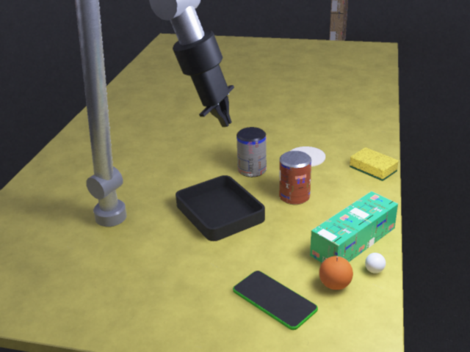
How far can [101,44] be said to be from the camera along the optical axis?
111.1cm

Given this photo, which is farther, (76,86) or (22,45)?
(22,45)

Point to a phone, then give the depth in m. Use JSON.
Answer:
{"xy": [275, 300], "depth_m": 1.100}

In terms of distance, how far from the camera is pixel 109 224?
1.32m

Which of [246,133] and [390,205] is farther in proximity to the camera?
[246,133]

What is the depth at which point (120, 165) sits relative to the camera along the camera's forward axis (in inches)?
61.47

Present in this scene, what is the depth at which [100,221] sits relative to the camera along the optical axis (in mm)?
1322

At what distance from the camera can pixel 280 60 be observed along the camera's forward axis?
2.17 m

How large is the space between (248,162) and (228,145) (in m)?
0.19

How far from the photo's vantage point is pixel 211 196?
1.42 m

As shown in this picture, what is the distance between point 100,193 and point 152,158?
32.6 centimetres

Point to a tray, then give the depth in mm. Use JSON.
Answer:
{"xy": [219, 207], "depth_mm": 1372}

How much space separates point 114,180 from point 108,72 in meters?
2.73

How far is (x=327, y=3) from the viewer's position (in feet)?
16.53

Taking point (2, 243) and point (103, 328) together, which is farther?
point (2, 243)

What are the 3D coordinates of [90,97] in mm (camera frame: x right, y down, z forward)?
(-286, -156, 1157)

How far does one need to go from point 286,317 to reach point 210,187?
457 mm

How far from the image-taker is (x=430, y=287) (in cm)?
204.1

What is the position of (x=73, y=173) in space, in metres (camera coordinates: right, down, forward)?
(-0.426, -0.007, 1.535)
